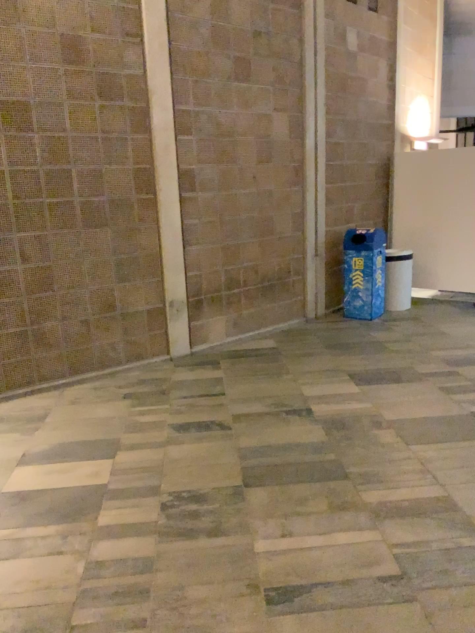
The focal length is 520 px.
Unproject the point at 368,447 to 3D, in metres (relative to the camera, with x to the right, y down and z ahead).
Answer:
(0.81, 0.85, 3.23)

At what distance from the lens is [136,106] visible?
4500mm

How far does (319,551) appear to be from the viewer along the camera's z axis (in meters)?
2.35

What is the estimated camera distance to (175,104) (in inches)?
186

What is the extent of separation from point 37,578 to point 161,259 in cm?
303

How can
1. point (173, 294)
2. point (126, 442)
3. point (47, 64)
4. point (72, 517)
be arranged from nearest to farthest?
point (72, 517) → point (126, 442) → point (47, 64) → point (173, 294)

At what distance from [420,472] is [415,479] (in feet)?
0.28

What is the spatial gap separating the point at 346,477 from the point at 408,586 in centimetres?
82

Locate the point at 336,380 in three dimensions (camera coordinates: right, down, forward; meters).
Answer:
(0.83, 0.59, 4.33)

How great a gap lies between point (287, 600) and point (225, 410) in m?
1.87

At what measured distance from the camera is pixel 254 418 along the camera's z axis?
12.3 ft

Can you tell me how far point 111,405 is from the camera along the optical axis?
405 centimetres

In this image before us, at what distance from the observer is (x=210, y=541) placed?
2453mm

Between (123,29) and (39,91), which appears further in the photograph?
(123,29)

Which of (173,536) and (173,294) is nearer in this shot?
(173,536)

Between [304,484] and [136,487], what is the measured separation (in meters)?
0.93

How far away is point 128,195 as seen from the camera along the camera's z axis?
4613 millimetres

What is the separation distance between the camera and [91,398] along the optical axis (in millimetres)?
4219

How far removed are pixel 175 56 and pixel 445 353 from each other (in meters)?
3.59

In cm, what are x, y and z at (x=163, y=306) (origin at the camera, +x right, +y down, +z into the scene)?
(-69, -3, 493)

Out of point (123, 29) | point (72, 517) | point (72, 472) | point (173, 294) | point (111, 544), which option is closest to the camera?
point (111, 544)

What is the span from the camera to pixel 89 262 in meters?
4.51

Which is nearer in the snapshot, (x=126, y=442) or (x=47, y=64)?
(x=126, y=442)
